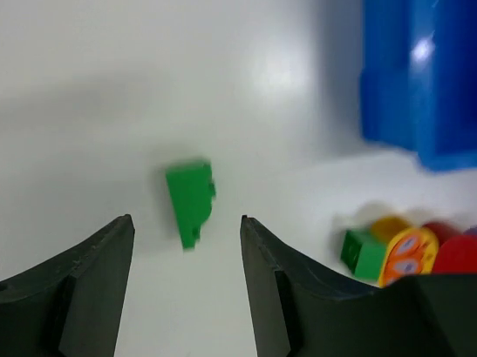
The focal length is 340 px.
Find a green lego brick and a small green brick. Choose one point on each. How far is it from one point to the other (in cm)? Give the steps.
Green lego brick: at (191, 185), depth ~ 25.1 cm
Small green brick: at (364, 253), depth ~ 25.9 cm
Offset in the image plane ~ 14.1 cm
Depth offset = 25.9 - 25.1 = 0.8 cm
Distance = sqrt(offset in the image plane**2 + depth offset**2) = sqrt(14.1**2 + 0.8**2) = 14.1 cm
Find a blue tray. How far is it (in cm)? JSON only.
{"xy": [418, 78], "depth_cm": 17.7}
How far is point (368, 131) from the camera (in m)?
0.26
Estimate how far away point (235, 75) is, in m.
0.26
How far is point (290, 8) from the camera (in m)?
0.24
